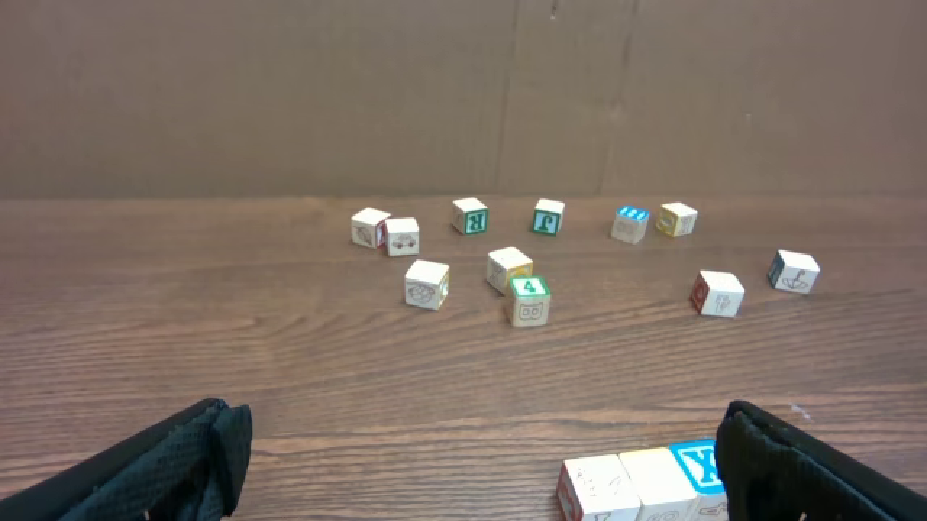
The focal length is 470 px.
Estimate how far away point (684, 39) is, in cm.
57.5
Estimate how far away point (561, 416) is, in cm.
31.2
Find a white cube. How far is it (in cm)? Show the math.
Position in the image: (719, 291)
Edge pixels: (715, 316), (719, 273)
Size in pixels = √((719 - 715)² + (316 - 273)²) = 43 px
Actual size ≈ 3.9 cm
Distance from the camera = focal length · actual size / size in pixels = 470 · 3.9 / 43 = 42.6 cm
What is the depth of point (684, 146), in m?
0.647
